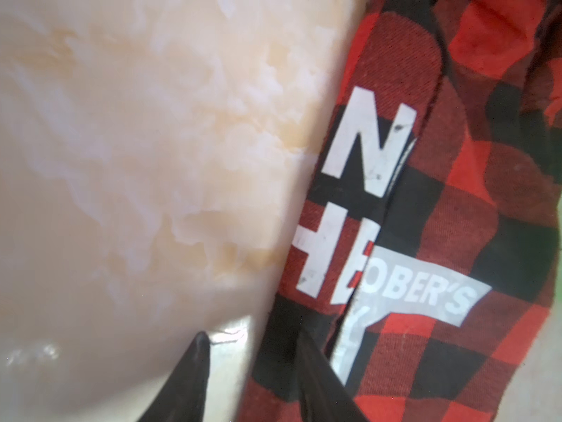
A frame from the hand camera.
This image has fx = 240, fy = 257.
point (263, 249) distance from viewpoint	4 inches
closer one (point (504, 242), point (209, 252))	Point (209, 252)
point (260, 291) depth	4 inches
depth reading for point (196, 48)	3 inches
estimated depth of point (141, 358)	3 inches
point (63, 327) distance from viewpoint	3 inches
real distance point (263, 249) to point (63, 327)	3 inches
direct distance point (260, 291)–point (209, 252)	1 inch
